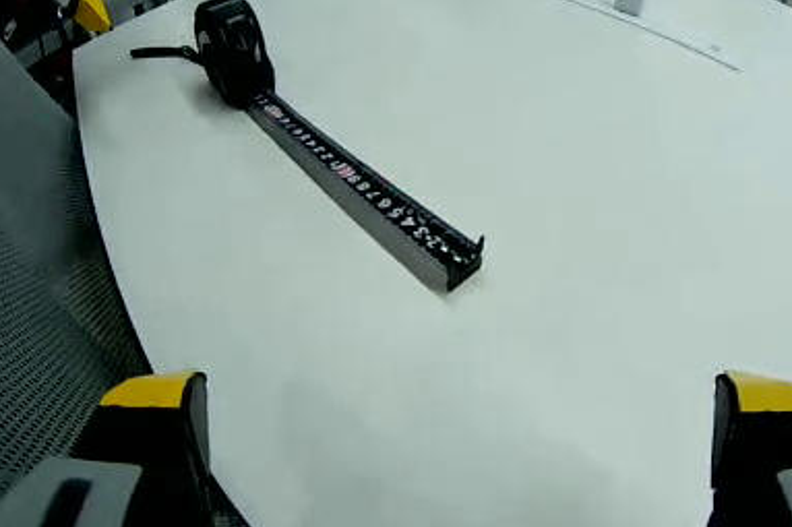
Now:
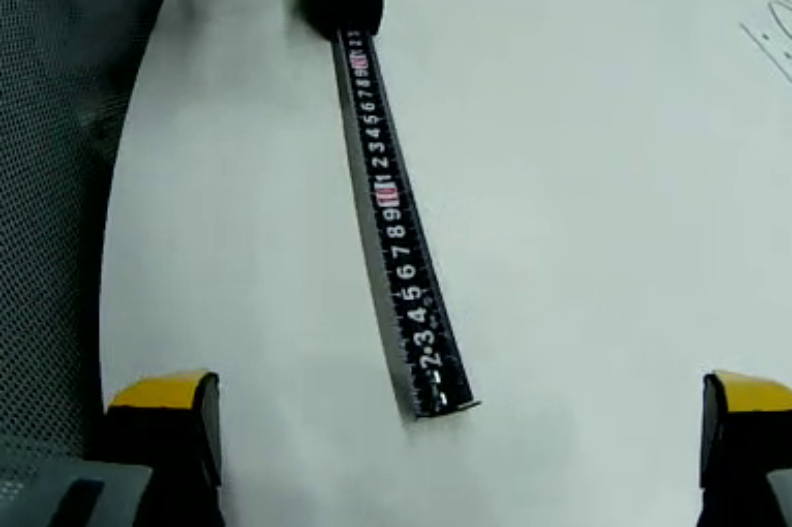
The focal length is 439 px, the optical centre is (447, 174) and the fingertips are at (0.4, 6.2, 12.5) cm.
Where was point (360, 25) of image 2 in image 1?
[261, 89]
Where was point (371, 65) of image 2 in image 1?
[284, 109]
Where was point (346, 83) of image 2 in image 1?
[273, 125]
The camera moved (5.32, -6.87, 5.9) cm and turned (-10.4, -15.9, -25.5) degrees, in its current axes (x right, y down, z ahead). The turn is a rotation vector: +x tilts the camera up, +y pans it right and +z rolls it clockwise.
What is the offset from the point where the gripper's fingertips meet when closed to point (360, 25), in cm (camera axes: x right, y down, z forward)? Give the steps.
In image 1: (261, 89)
Lens distortion: too large to triangulate
Estimated depth ≈ 27.2 cm
Right of the camera ≈ -5.7 cm
Down from the camera ≈ -9.7 cm
From the fingertips = (right, down, depth) - fingertips = (-5.7, -9.7, 27.2) - (0.4, 6.2, 12.5) = (-6.1, -15.9, 14.7) cm
Between the fingers? no
